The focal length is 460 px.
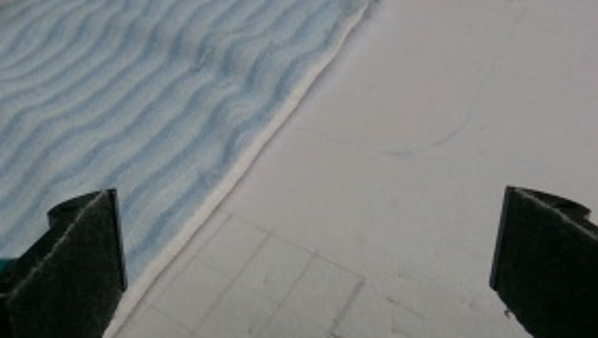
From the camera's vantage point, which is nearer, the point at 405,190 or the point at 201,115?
the point at 405,190

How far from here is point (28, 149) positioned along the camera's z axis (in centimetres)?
21.7

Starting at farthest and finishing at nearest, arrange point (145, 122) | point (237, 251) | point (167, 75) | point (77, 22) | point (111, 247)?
point (77, 22) → point (167, 75) → point (145, 122) → point (237, 251) → point (111, 247)

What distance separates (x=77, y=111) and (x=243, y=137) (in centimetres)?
9.5

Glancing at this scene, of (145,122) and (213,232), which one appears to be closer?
(213,232)

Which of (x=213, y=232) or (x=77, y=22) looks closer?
(x=213, y=232)

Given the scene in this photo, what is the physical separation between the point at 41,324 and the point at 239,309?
0.094 metres

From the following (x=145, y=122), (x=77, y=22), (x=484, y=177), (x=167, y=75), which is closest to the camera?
(x=484, y=177)

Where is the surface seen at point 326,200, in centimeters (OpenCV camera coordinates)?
(1.1, 1.3, 18.8)

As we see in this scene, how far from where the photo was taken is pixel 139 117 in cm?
23.2

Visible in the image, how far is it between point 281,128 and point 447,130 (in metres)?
0.075

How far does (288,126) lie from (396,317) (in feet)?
0.347

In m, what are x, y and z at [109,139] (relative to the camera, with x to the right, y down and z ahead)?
(-0.093, -0.015, 0.221)

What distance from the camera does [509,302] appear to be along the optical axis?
97 millimetres

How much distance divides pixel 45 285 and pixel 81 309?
0.013 metres

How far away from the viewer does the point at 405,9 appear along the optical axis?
0.964ft

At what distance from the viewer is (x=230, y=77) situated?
0.828 feet

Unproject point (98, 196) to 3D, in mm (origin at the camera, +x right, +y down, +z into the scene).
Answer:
(-41, 6, 92)

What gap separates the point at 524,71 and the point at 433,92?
4.8cm

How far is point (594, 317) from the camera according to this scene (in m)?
0.075

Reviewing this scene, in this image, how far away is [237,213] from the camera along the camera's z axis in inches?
7.28

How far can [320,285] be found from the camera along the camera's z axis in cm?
16.0

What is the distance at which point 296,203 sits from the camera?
187 mm
